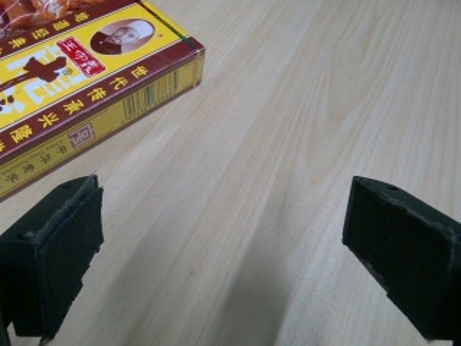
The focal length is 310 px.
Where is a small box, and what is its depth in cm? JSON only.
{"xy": [7, 110], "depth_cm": 12.2}
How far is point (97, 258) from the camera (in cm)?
12.0
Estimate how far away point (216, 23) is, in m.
0.197
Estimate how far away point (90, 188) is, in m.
0.086
